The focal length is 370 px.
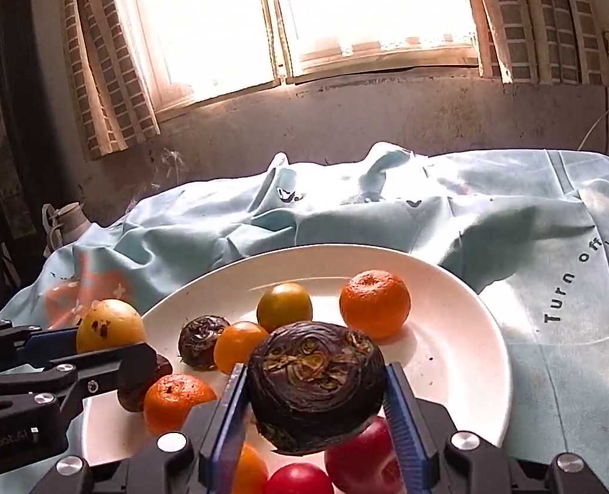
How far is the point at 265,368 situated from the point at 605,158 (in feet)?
1.766

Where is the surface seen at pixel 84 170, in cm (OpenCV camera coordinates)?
(-95.4, -35.1, 135.5)

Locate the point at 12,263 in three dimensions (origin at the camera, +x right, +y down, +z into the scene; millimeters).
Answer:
(-1620, 44, 1536)

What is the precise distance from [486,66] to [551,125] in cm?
27.6

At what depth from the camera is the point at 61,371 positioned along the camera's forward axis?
10.4 centimetres

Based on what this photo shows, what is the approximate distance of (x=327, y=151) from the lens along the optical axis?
1.048m

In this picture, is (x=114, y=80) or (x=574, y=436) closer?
(x=574, y=436)

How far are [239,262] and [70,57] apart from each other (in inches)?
43.78

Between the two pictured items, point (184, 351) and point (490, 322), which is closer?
point (490, 322)

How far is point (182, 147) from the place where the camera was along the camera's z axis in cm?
117.5

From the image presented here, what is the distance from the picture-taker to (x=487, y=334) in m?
0.179

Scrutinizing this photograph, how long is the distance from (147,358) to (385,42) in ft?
3.156

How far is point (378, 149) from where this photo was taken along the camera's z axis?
53.9 centimetres

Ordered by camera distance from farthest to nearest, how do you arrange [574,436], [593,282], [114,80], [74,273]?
1. [114,80]
2. [74,273]
3. [593,282]
4. [574,436]

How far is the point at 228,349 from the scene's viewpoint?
21.4 cm

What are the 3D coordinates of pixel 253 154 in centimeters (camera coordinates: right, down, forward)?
(-16.0, -29.3, 112.1)

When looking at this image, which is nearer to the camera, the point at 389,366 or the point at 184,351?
the point at 389,366

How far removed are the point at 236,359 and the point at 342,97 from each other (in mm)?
904

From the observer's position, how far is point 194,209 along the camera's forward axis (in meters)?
0.560

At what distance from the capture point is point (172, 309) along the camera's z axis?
27.7 centimetres

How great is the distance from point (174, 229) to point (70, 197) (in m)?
1.409

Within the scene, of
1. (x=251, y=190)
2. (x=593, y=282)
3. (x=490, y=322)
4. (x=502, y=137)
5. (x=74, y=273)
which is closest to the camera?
(x=490, y=322)

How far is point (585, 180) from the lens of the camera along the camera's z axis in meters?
0.342
